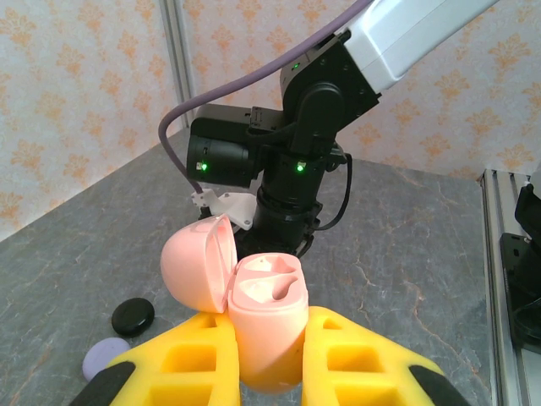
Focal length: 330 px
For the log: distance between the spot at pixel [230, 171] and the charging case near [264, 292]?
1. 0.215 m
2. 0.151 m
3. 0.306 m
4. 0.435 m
1
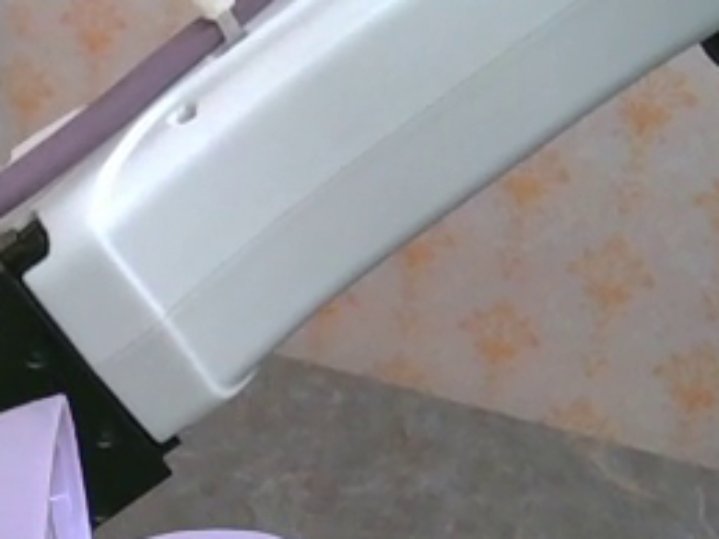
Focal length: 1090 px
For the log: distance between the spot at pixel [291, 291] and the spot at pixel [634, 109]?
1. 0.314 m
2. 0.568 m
2
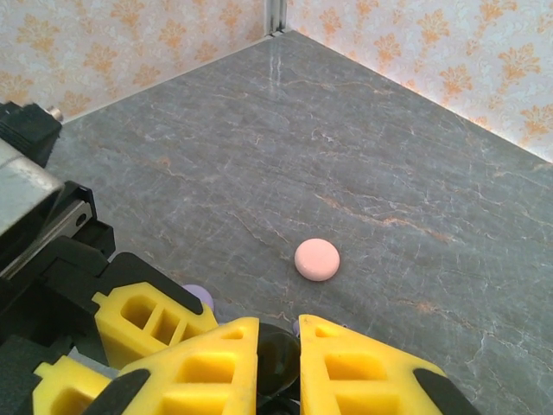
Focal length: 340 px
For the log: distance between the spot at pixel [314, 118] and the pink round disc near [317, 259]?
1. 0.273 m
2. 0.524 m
1
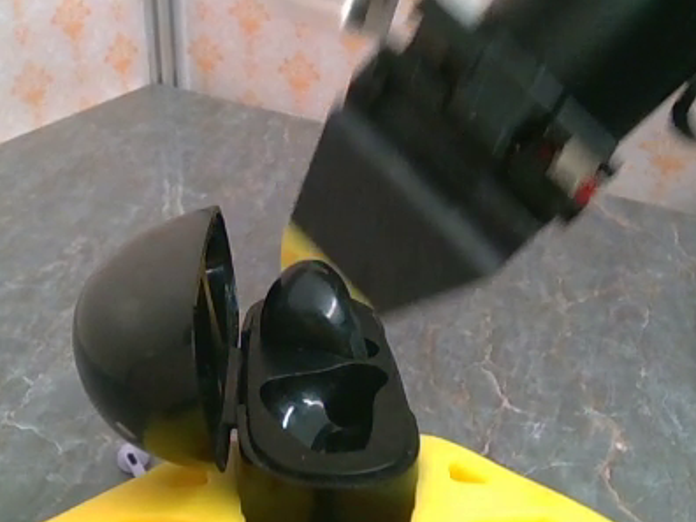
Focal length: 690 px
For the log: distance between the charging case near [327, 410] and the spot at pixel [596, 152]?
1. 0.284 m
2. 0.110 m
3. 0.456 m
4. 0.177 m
2
